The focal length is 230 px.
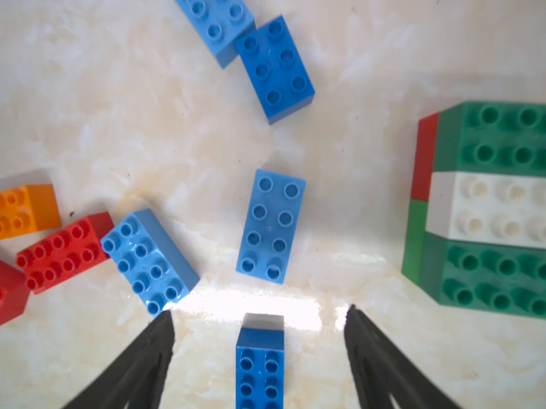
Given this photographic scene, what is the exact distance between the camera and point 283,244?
14.0 centimetres

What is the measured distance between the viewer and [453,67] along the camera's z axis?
0.476 feet

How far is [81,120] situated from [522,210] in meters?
0.267

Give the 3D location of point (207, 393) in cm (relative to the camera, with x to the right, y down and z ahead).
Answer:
(-4.9, 13.3, 17.4)

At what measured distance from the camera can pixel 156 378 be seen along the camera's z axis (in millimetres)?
82

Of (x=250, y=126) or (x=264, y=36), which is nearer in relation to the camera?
(x=264, y=36)

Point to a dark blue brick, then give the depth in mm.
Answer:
(259, 364), 146 mm

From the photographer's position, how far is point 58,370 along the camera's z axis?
0.589 feet

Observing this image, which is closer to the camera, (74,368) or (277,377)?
(277,377)

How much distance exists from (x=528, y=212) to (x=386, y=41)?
0.115 m

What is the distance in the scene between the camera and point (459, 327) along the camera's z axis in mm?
159

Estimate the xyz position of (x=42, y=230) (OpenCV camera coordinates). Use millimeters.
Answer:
(-178, 19, 168)

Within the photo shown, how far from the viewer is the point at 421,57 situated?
145mm

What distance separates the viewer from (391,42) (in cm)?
14.5

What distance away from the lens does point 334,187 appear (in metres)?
0.155

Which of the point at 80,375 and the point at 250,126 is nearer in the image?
the point at 250,126

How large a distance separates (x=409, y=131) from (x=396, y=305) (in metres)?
0.108

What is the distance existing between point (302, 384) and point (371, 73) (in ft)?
0.669
